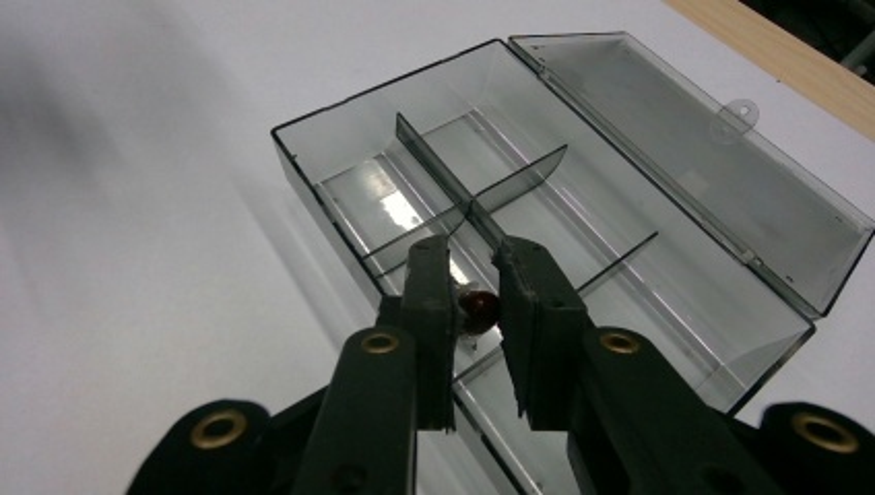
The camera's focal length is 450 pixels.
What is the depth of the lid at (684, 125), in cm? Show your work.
Real size ~ 20.3 cm
Edge pixels: (585, 35), (848, 275)
Apparent size = sqrt((848 - 585)**2 + (275 - 35)**2) = 356 px
Distance = focal length * real size / apparent size = 450 * 20.3 / 356 = 25.7 cm
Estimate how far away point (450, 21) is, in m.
0.30
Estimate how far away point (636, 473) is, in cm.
5.1
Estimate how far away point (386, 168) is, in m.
0.23
